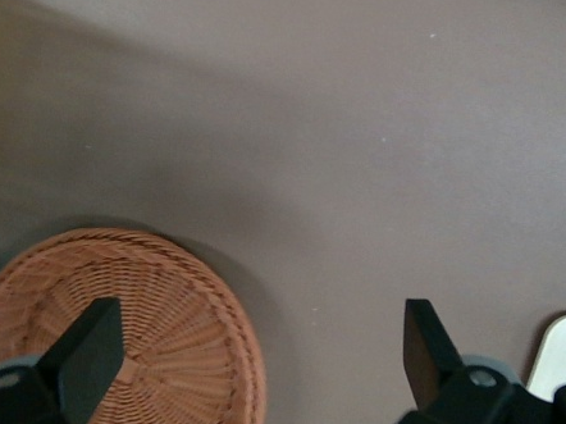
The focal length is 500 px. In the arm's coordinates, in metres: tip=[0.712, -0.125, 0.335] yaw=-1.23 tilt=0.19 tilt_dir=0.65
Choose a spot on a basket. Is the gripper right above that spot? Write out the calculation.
Basket: at (146, 345)
Spot straight below the gripper: (311, 205)
Offset right in the picture: about -0.163 m
Offset up in the picture: about -0.136 m
Picture right, in the arm's axes = (cos(yaw), sin(yaw)) = (cos(-1.23), sin(-1.23)) = (0.334, -0.942)
Picture up, in the arm's axes = (-sin(yaw), cos(yaw)) = (0.942, 0.334)
Move = offset right * picture right + offset up * picture up = -0.163 * (0.334, -0.942) + (-0.136) * (0.942, 0.334) = (-0.183, 0.108) m
New position = tip + move = (0.712, -0.125) + (-0.183, 0.108) = (0.529, -0.017) m
Distance to move = sqrt((-0.183)^2 + 0.108^2) = 0.212 m
Lined up (within 0.02 m)? 0.212 >= 0.02, so no
